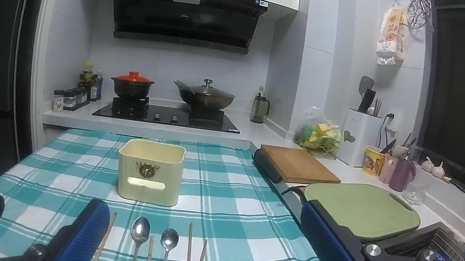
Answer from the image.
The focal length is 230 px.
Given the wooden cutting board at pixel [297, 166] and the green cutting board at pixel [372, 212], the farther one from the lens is the wooden cutting board.
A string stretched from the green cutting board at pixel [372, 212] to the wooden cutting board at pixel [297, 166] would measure 31.7 centimeters.
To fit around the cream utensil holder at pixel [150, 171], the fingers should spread 15.7 centimeters.
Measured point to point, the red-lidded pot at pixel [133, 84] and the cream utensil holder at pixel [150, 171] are 76.6 centimeters apart.
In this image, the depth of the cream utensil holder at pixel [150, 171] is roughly 53.3 centimeters.
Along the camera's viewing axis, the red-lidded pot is 117.2 centimeters out.
